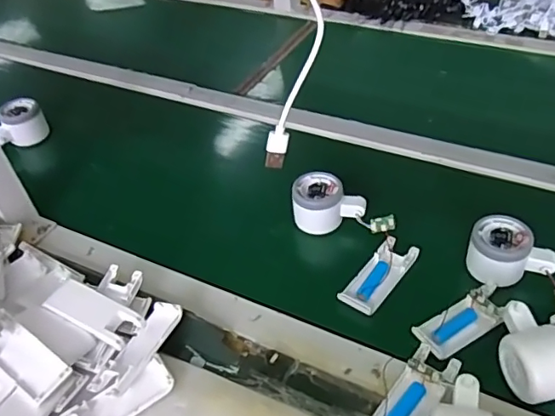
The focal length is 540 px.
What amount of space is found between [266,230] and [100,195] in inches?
9.66

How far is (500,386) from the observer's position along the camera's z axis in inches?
18.50

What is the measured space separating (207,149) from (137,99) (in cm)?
12.6

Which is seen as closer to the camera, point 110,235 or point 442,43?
point 110,235

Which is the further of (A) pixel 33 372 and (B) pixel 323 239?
(B) pixel 323 239

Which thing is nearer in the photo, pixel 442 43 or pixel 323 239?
pixel 323 239

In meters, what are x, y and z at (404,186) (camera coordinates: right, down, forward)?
(0.163, -0.027, 0.687)

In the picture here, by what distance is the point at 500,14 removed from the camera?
963mm

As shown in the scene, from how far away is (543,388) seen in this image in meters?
0.431

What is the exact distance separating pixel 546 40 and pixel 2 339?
91.5 centimetres

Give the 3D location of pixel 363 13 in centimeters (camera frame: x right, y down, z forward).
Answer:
(16.6, -37.4, 103.2)

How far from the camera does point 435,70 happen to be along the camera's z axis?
86.2 centimetres

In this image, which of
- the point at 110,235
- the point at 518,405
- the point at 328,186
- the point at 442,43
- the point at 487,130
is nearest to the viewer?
the point at 518,405

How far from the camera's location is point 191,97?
2.864 feet

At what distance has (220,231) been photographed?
2.644ft

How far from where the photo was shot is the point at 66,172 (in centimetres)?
77.9

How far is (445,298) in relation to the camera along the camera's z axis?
55.8 centimetres

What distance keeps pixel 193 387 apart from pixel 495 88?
65.3 cm

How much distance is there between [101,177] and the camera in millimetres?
762

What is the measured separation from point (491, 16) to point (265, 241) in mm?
584

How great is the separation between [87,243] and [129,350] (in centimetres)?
17.7

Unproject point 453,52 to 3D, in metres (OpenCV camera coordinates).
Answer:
(0.294, -0.260, 0.894)

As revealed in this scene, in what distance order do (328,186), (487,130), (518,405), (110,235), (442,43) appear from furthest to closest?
1. (442,43)
2. (487,130)
3. (110,235)
4. (328,186)
5. (518,405)
